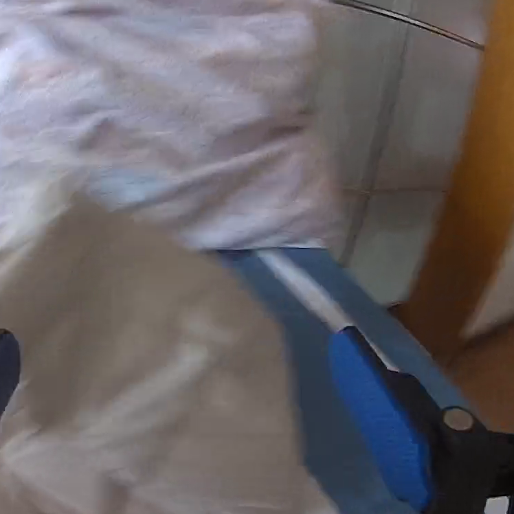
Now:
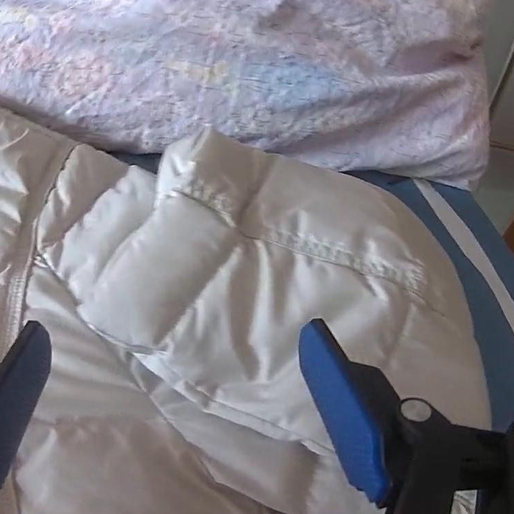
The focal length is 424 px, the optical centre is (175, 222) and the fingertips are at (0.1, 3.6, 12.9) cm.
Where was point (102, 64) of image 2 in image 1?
out of view
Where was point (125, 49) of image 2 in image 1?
out of view
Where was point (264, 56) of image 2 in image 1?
[84, 174]
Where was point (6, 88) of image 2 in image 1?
out of view
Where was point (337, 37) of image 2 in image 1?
[148, 144]
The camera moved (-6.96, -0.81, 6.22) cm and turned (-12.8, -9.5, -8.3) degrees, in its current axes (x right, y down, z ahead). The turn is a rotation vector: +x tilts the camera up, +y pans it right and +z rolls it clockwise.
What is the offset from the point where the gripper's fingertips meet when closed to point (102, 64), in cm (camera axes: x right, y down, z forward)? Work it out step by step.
Same point in image 1: out of view, so can't triangulate
Depth ≈ 28.7 cm
Right of the camera ≈ -5.3 cm
Down from the camera ≈ -11.3 cm
Offset = (right, down, depth) − fingertips = (-5.3, -11.3, 28.7) − (0.1, 3.6, 12.9) = (-5.4, -14.9, 15.8) cm
Between the fingers? no
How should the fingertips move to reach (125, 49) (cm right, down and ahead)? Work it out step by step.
Same point in image 1: out of view, so can't triangulate
Depth ≈ 28.2 cm
Right of the camera ≈ -3.6 cm
Down from the camera ≈ -12.2 cm
Offset = (right, down, depth) − fingertips = (-3.6, -12.2, 28.2) − (0.1, 3.6, 12.9) = (-3.7, -15.8, 15.3) cm
Between the fingers? no
